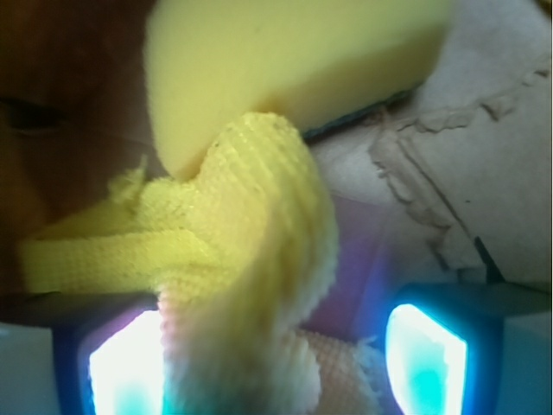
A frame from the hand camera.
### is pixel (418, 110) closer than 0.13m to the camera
yes

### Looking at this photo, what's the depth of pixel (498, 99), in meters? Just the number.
0.060

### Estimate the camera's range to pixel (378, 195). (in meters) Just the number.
0.072

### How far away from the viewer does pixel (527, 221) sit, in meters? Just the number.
0.060

